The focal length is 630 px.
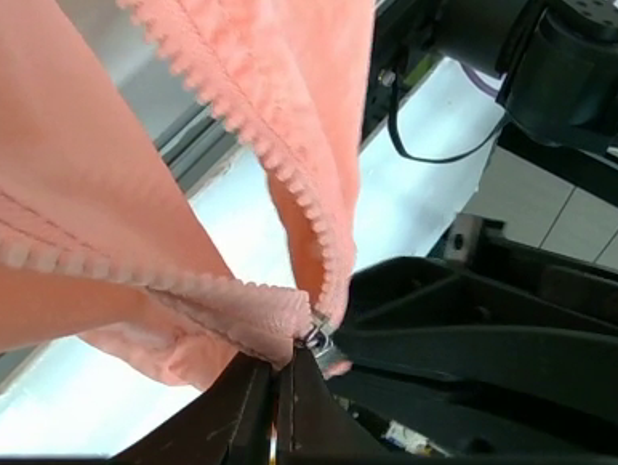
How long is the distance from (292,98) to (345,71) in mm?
22

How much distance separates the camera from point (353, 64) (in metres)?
0.15

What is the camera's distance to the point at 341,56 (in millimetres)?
145

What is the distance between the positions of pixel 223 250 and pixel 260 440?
0.921 ft

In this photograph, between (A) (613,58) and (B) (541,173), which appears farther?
(B) (541,173)

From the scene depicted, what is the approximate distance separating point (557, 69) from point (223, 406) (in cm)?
36.8

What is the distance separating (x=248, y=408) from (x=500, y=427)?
9.7 cm

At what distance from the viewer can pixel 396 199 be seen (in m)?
0.66

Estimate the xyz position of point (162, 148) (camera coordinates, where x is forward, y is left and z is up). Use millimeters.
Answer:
(285, 66, 37)

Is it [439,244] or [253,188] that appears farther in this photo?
[439,244]

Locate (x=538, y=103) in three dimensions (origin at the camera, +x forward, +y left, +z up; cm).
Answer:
(41.7, -14.9, 8.3)

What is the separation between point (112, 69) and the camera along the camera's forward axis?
9.24 inches

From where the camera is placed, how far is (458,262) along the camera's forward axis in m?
0.22

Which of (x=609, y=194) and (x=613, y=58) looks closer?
(x=613, y=58)

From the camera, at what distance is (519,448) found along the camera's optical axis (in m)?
0.17

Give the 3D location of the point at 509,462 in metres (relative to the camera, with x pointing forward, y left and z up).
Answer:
(0.033, -0.011, -0.012)

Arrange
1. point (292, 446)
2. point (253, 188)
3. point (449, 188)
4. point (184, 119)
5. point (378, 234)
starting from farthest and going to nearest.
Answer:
point (449, 188)
point (378, 234)
point (253, 188)
point (184, 119)
point (292, 446)

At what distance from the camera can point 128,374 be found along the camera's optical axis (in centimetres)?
35.5

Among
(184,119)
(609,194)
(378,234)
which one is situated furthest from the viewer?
(609,194)

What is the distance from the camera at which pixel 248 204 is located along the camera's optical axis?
0.37 m

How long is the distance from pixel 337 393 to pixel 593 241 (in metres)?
3.70

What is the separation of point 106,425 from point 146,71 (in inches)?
8.59

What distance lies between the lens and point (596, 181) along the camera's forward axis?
3.34 metres
